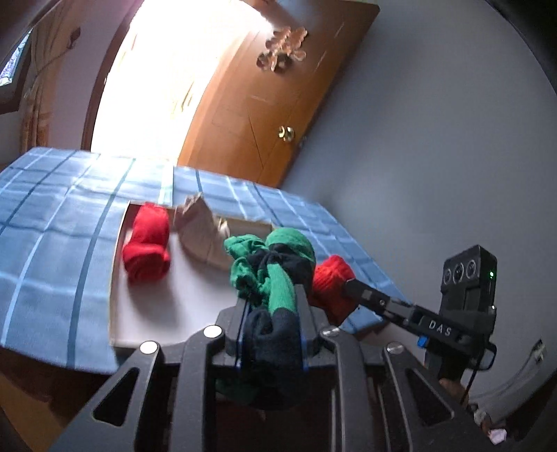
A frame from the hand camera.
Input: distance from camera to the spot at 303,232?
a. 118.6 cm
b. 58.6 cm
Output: b
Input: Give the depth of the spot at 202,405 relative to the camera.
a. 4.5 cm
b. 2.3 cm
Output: a
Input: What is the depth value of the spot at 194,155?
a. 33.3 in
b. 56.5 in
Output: b
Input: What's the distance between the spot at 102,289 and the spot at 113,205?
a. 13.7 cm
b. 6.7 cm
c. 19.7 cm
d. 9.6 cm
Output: c
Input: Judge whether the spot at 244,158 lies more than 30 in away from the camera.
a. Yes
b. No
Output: a
